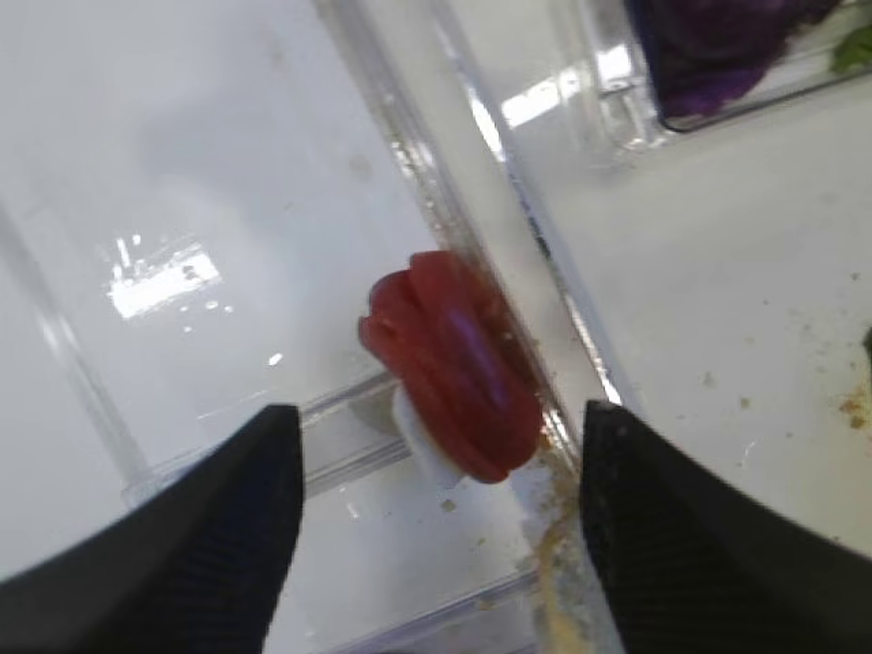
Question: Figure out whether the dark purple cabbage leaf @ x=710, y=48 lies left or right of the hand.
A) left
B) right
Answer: B

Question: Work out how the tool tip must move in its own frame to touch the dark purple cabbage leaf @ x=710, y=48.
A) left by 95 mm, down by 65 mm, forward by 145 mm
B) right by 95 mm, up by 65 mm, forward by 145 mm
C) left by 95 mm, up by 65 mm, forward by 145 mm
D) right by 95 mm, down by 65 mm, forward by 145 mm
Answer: B

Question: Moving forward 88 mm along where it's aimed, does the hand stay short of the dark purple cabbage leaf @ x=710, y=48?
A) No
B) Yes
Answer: B

